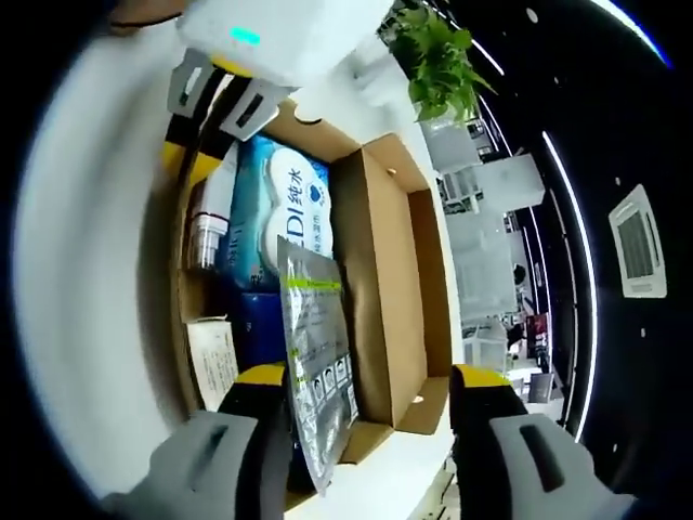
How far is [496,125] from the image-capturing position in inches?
152.82

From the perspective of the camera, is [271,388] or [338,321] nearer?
[271,388]

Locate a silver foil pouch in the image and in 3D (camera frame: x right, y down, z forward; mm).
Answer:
(313, 368), at (-31, 67, 134)

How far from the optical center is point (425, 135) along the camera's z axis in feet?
5.053

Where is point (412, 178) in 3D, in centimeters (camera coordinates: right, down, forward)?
(7.2, -12.3, 30.9)

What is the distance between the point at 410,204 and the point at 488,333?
2488 millimetres

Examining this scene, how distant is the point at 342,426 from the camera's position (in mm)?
155

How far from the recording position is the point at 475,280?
2.833 ft

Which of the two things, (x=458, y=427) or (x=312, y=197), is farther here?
(x=312, y=197)

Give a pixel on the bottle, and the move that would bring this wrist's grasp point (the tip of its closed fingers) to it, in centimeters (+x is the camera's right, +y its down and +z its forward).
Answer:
(208, 222), offset (-12.3, -8.5, 1.0)

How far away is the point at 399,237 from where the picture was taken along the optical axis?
10.83 inches

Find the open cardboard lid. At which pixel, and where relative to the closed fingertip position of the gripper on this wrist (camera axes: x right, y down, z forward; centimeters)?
(395, 293), offset (2.3, -2.5, 10.6)

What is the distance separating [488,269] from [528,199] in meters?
4.271

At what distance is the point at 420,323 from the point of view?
0.304 m

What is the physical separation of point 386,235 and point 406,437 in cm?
40.6

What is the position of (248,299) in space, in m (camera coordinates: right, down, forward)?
(-0.074, 0.023, 0.135)

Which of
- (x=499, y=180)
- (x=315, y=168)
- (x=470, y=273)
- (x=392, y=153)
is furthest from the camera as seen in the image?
(x=499, y=180)

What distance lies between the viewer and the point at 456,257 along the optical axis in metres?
0.896

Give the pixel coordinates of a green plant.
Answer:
(439, 60)

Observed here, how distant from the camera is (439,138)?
150.2 centimetres

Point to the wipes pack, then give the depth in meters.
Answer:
(271,211), 0.155 meters

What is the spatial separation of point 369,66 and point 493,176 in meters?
4.792
